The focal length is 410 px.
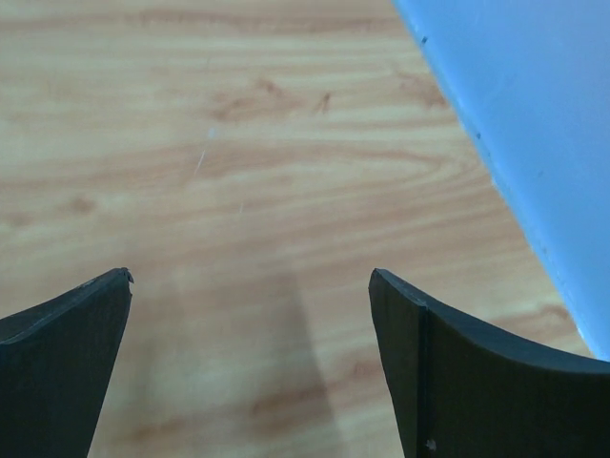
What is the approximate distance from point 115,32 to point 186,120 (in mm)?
80

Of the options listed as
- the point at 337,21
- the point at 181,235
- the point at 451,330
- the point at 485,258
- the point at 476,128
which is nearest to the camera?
the point at 451,330

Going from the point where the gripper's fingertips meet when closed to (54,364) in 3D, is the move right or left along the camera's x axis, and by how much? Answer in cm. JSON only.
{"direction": "left", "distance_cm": 3.8}

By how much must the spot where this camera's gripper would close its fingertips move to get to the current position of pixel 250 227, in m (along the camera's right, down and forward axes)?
(-0.009, -0.019, 0.071)

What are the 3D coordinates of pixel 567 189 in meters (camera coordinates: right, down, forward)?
(0.188, -0.029, 0.314)

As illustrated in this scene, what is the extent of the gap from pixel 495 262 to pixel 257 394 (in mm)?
168

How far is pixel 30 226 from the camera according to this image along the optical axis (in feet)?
0.592

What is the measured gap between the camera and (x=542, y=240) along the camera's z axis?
1.095 ft

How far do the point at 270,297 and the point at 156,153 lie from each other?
0.101 m

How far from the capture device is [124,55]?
24.3 centimetres

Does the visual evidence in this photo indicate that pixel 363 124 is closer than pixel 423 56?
Yes

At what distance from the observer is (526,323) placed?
0.818 feet

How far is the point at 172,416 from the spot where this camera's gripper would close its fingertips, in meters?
0.072

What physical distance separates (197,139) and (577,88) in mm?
259

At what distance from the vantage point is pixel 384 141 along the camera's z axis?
0.919ft

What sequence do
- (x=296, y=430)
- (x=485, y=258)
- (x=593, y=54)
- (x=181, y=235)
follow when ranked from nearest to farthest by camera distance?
(x=296, y=430)
(x=181, y=235)
(x=485, y=258)
(x=593, y=54)

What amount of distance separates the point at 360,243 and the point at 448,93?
0.216m

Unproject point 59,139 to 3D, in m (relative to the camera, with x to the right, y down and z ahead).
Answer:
(-0.131, -0.047, 0.205)

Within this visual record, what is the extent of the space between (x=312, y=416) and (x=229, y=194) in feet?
0.391

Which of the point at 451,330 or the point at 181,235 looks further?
the point at 181,235

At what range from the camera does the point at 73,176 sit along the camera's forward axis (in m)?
0.198

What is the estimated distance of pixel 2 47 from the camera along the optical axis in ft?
0.715

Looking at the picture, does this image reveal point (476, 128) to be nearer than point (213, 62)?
No

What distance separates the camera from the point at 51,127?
206 millimetres

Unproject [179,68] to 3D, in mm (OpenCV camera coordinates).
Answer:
(-80, -102, 253)

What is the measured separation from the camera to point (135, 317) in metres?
0.179

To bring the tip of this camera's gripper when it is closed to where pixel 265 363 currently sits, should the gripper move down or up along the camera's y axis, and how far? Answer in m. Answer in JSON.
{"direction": "down", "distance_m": 0.044}
